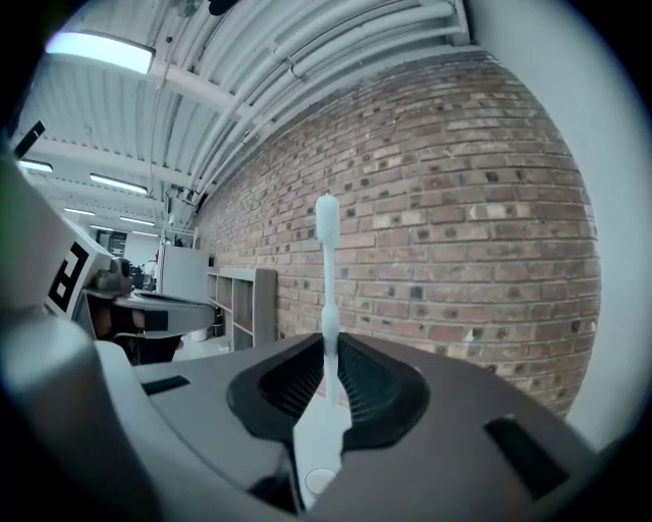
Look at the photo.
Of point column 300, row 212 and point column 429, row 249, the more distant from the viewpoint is point column 300, row 212.
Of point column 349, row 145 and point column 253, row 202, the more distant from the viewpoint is point column 253, row 202.
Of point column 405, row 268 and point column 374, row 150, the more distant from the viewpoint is point column 374, row 150.
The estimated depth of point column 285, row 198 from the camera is eight hundred forty-three millimetres.
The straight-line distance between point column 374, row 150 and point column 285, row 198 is five hundred thirty-eight millimetres.
